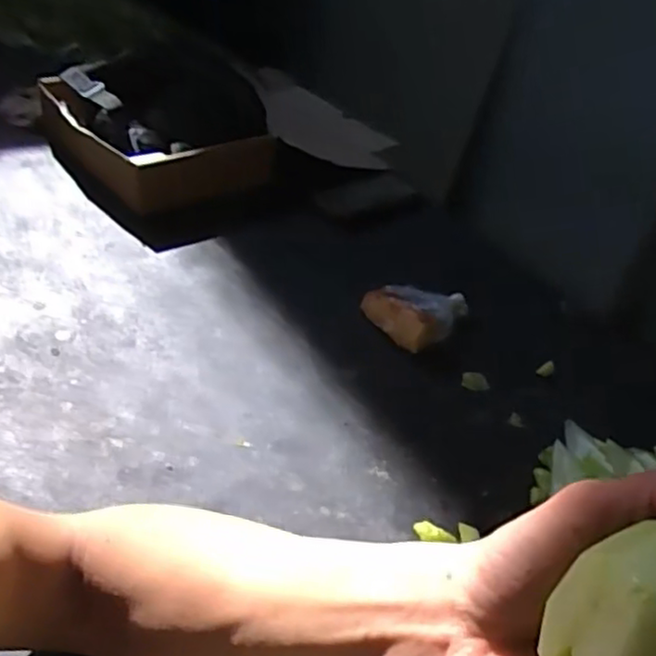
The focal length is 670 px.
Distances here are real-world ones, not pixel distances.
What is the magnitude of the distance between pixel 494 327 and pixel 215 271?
335mm

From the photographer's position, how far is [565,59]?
135.4 centimetres

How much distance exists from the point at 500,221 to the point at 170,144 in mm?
581

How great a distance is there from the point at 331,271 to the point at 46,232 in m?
0.337

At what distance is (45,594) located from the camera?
348 millimetres

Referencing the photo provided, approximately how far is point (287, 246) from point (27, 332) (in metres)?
0.327

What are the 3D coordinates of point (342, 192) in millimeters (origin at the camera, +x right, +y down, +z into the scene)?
(19, -181, 900)

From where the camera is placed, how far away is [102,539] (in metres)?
0.362

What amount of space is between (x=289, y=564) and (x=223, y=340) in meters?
0.383

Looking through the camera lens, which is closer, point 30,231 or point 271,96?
point 30,231

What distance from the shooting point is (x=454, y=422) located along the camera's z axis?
0.627 meters

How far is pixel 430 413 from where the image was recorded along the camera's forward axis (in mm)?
636

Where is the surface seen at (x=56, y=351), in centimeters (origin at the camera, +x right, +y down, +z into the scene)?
(-25.1, 2.2, 62.3)

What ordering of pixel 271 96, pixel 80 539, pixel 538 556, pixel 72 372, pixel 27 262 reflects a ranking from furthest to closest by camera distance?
1. pixel 271 96
2. pixel 27 262
3. pixel 72 372
4. pixel 80 539
5. pixel 538 556

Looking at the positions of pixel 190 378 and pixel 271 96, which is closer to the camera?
pixel 190 378

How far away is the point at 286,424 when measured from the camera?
599mm

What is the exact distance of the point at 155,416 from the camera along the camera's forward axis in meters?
0.580

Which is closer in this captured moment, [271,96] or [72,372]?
[72,372]

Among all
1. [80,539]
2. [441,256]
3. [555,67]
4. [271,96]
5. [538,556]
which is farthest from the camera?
[555,67]

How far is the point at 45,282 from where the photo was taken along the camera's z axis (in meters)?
0.702

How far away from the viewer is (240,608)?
0.315 metres

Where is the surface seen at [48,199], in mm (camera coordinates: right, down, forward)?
(-344, -158, 830)

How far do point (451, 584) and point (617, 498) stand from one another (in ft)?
0.235
